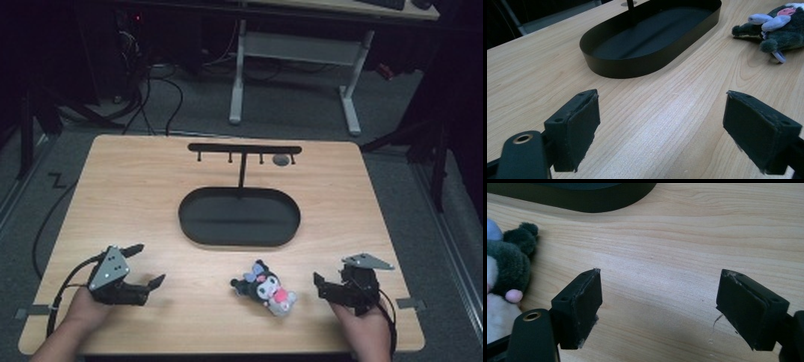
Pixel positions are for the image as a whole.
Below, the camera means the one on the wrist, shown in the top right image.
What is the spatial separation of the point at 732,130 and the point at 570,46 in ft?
1.040

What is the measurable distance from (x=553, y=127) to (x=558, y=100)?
159 millimetres

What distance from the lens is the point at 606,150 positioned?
0.484 feet

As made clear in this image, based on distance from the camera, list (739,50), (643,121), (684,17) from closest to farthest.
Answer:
(643,121)
(739,50)
(684,17)

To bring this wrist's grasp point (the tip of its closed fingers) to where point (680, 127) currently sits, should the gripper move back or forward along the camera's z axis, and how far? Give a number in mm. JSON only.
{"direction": "forward", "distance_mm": 41}

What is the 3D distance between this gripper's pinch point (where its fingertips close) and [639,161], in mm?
60

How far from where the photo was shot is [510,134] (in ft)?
0.573

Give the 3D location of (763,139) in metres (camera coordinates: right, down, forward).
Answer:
(0.049, 0.021, 0.068)

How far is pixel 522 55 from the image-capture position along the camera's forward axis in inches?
12.36

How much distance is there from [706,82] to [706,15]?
0.711ft

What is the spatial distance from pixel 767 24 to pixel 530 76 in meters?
0.349

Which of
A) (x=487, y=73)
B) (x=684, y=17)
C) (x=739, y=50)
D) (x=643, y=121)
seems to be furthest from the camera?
(x=684, y=17)

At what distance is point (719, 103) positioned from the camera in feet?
0.558

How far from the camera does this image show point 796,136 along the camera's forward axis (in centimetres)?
6.1

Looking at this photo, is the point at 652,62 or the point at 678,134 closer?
the point at 678,134

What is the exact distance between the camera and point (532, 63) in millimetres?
284

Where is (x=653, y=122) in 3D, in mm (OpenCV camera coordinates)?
(8, 33, 163)

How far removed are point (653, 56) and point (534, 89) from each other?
0.572 feet

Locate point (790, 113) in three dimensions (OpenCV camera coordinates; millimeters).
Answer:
(135, 23, 151)

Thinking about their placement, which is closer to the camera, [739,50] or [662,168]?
[662,168]

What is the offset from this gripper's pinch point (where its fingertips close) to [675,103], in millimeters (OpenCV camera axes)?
(22, 8, 64)

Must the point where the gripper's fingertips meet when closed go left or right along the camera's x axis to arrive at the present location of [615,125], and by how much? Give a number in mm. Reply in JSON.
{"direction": "left", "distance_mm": 41}

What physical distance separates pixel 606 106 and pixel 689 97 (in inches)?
3.73

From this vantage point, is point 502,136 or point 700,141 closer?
point 700,141

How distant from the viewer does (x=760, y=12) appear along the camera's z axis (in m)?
0.319

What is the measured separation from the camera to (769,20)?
8.35 inches

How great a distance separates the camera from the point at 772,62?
8.14 inches
